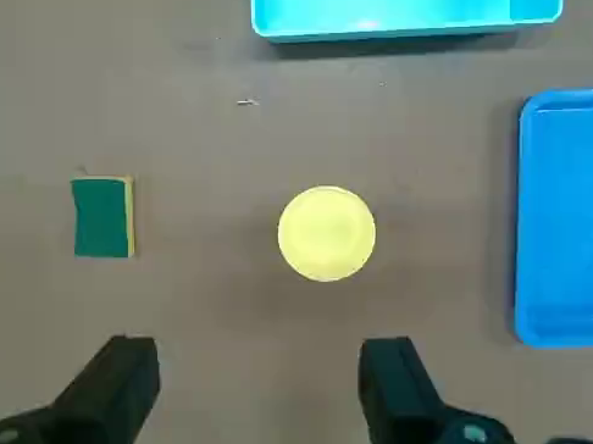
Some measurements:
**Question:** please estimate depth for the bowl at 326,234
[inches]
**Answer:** Roughly 23.7 inches from the viewpoint.

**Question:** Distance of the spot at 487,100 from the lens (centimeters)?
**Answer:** Close to 58.8 centimeters.

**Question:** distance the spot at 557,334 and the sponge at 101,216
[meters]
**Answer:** Roughly 0.619 meters.

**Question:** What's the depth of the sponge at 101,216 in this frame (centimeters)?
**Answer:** 61.2 centimeters, roughly.

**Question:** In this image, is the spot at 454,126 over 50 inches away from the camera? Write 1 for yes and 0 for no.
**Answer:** 0

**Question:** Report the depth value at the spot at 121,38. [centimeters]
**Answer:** Approximately 57.1 centimeters.

